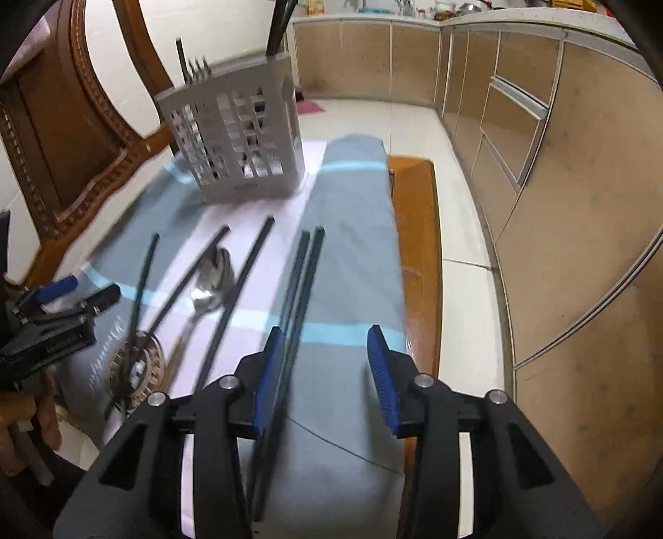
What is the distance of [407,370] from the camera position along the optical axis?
0.282 ft

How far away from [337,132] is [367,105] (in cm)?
64.0

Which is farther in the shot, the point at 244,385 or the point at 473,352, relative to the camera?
the point at 473,352

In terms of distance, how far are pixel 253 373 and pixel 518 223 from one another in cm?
73.5

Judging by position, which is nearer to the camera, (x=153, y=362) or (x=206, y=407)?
(x=206, y=407)

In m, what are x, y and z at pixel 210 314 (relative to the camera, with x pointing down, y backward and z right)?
(0.036, -0.188, -0.095)

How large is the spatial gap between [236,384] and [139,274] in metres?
0.239

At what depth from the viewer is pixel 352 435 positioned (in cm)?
11.9

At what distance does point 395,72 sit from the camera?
153.1 cm

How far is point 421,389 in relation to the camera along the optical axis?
0.072 meters

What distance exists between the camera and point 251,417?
64 mm

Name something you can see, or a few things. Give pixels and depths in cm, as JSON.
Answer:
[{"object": "spoon", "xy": [211, 281], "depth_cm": 19.5}, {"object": "small wooden table", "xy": [415, 215], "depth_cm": 24.5}]

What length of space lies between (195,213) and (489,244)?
2.770 feet

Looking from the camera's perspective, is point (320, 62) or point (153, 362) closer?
point (153, 362)

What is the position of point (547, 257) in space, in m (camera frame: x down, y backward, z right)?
(-0.026, -0.409, 0.483)

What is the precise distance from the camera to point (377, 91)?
5.627 ft

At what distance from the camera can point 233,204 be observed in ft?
0.920

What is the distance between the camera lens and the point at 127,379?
0.500ft
